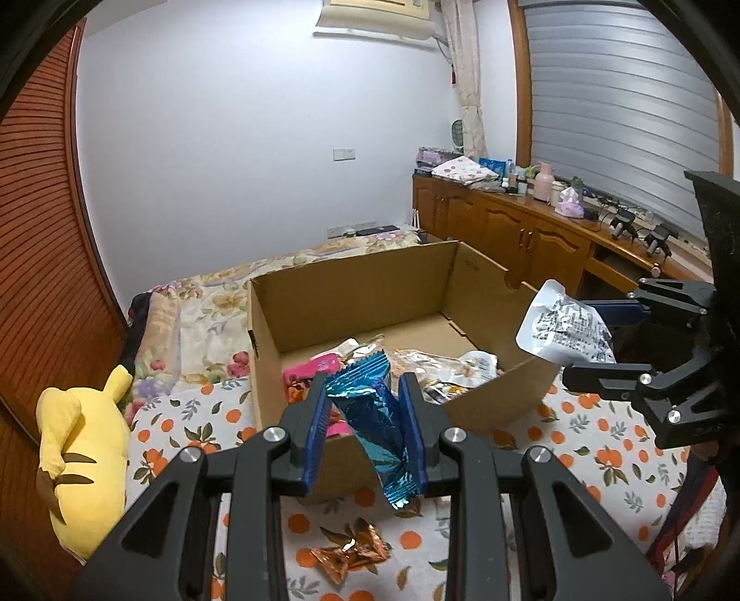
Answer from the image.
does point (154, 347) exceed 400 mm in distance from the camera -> yes
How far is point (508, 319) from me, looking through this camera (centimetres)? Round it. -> 33 cm
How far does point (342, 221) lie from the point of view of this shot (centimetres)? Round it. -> 214 cm
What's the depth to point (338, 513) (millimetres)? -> 209 mm
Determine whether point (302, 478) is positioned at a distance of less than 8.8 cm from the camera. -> yes
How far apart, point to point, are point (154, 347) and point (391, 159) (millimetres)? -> 2026 mm
